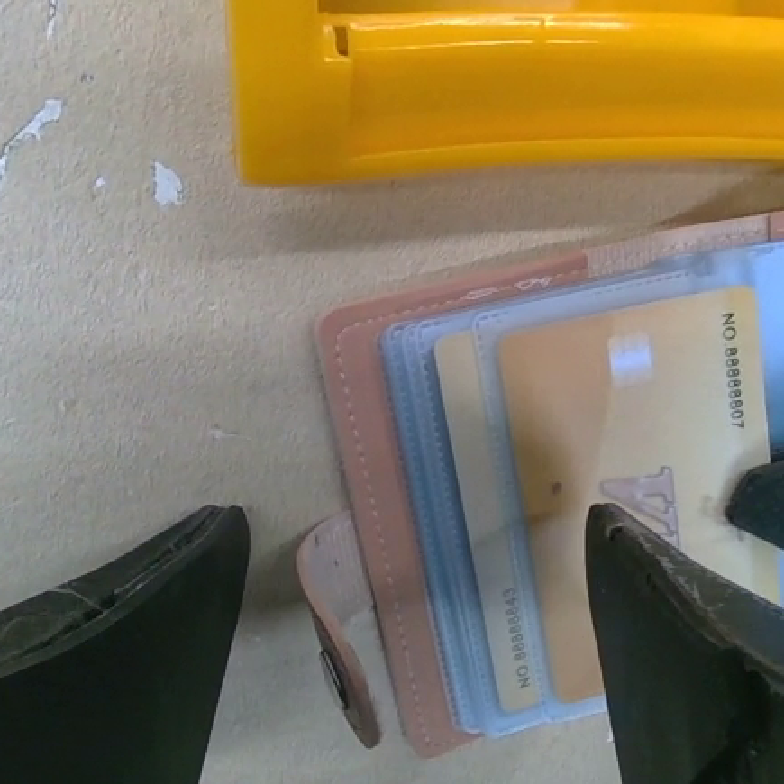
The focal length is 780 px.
- please estimate depth for the yellow card at [635, 390]
A rough figure will do.
- 16 centimeters
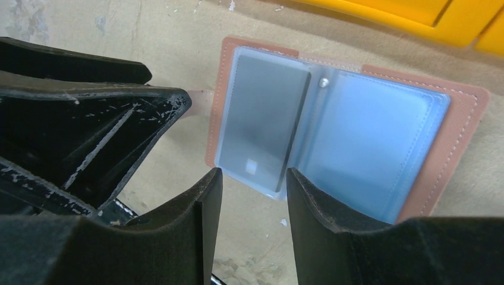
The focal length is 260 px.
- please estimate depth for the card holder at [328, 121]
A rough figure will do.
- 16 centimeters
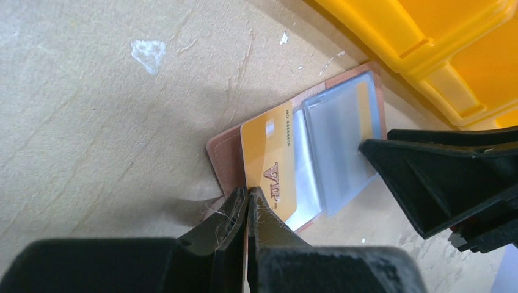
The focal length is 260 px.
- please estimate depth for the yellow card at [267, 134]
A rough figure will do.
- 16 centimeters
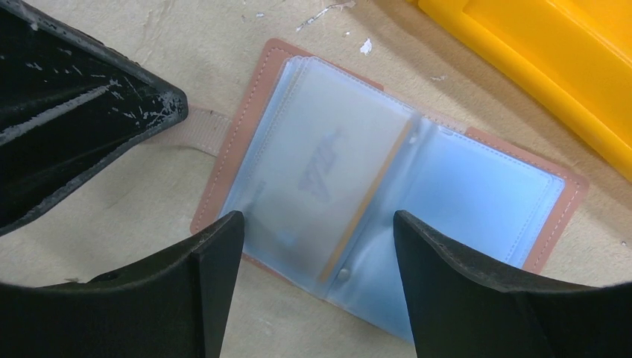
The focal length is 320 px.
- please estimate depth for the card holder at [336, 156]
A rough figure will do.
- 15 centimeters
